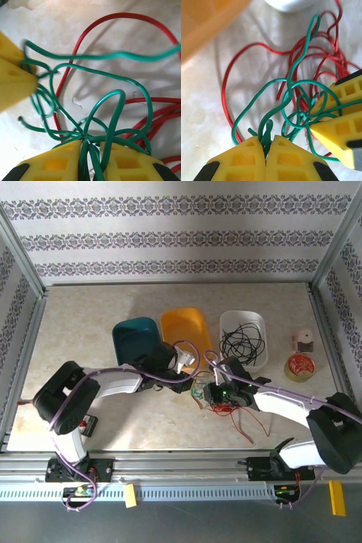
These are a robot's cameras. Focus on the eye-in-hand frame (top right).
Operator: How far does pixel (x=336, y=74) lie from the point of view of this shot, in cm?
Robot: The depth is 21.2 cm.
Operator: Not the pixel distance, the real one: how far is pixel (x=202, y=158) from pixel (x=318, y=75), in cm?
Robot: That's roughly 15.2 cm.
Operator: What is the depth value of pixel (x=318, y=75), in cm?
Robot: Roughly 18.7 cm from the viewpoint.
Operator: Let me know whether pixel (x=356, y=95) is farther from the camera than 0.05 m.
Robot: yep
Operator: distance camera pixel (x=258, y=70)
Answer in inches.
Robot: 5.8 in from the camera.
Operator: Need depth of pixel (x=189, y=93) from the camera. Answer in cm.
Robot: I'd say 11.1 cm.
